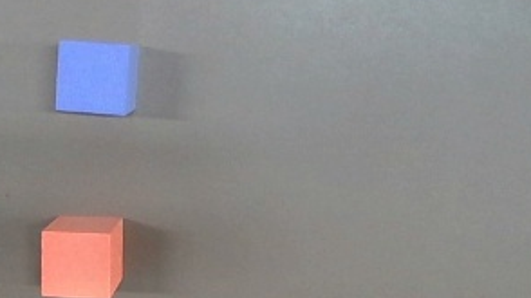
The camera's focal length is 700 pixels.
Toward the orange block located at x=82, y=242, the blue block located at x=96, y=74 must move in the image in this vertical direction: down.
In order to be centred horizontally, the orange block located at x=82, y=242 would have to be shifted to the right.
the way the blue block located at x=96, y=74 has to move sideways to be horizontally centred in the shot: right.
